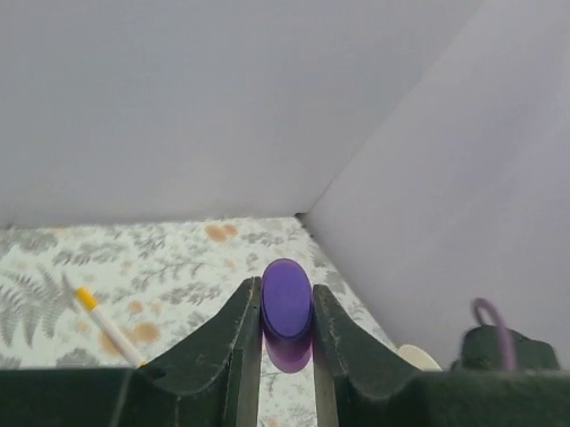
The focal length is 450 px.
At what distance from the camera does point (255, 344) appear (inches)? 3.5 inches.
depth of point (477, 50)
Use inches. 31.1 inches.
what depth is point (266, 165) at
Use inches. 30.7 inches.
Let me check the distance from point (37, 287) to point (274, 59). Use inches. 16.0 inches.
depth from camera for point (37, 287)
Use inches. 19.5 inches.
